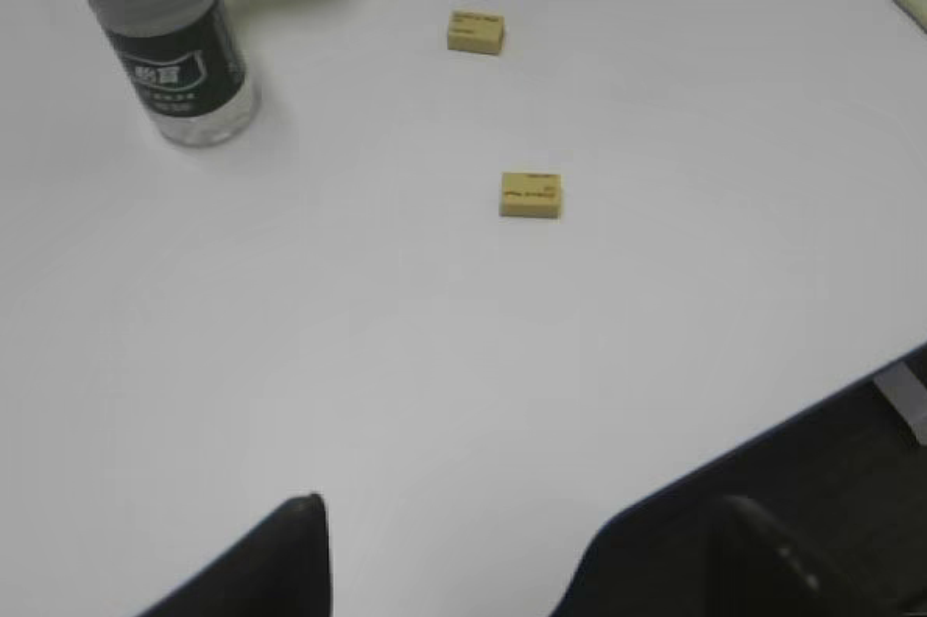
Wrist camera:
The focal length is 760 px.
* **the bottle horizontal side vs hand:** left
